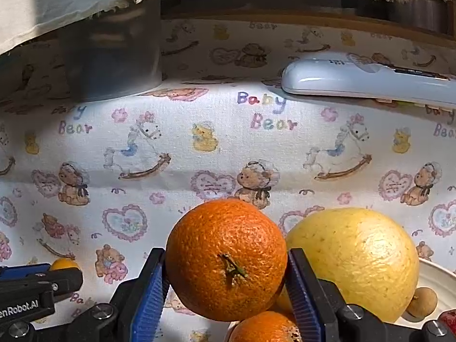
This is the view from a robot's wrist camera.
### Suppose the big yellow fruit at column 359, row 250 and the tangerine at column 226, row 254 swapped spots. In the image, which side of the tangerine at column 226, row 254 would the big yellow fruit at column 359, row 250 then be on: right or left? Return JSON.
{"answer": "left"}

### If objects are stored in an array ordered by image column, with index 0 at the left, which gets index 0: the big yellow fruit at column 359, row 250 or the tangerine at column 226, row 254? Return JSON.
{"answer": "the tangerine"}

